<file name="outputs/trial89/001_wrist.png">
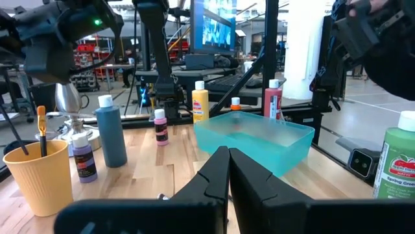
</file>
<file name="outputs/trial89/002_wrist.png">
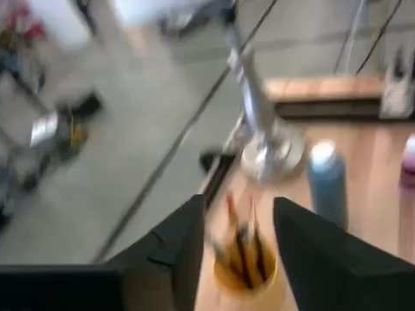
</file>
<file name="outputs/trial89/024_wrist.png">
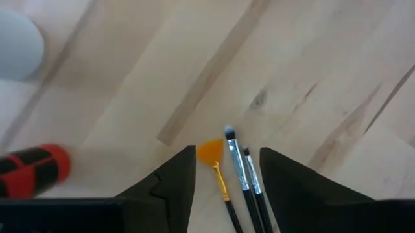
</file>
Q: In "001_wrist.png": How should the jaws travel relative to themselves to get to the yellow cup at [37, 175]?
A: 10.8 in left, then 5.3 in down, then 6.8 in forward
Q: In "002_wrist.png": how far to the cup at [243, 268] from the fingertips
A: approx. 11.1 in
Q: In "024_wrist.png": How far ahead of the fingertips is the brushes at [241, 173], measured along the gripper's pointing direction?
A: approx. 1.6 in
